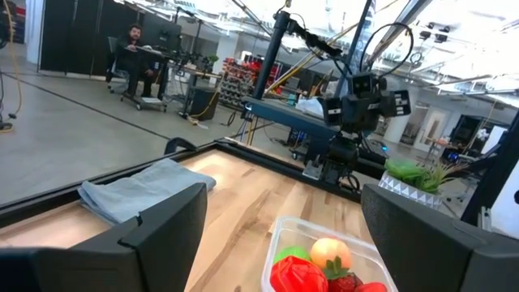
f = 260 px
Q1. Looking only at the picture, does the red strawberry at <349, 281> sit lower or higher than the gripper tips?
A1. lower

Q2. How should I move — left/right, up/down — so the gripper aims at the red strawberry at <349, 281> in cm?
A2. right 9.8 and down 21.0

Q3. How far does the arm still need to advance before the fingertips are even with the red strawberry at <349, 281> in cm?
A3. 15.4

